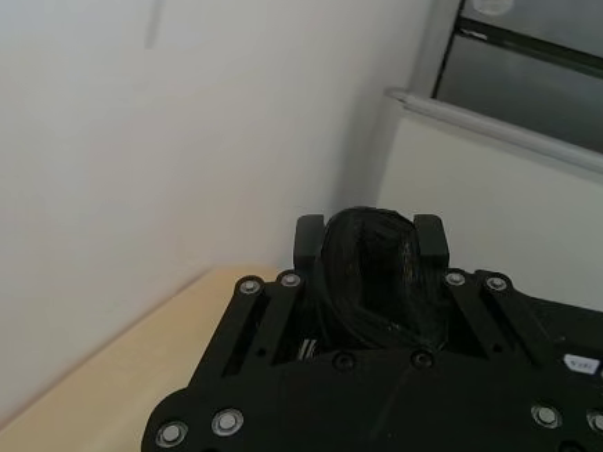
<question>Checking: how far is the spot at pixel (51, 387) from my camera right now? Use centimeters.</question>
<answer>40.8cm</answer>
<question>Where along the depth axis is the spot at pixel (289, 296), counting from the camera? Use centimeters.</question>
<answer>15.3cm</answer>
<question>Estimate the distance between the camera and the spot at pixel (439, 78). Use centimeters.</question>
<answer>90.4cm</answer>
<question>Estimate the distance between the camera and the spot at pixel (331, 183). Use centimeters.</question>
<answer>76.8cm</answer>
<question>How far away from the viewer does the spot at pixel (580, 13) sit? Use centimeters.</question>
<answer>77.4cm</answer>
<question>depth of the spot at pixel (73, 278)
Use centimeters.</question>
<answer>37.7cm</answer>
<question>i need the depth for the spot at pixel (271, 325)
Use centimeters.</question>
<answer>14.5cm</answer>
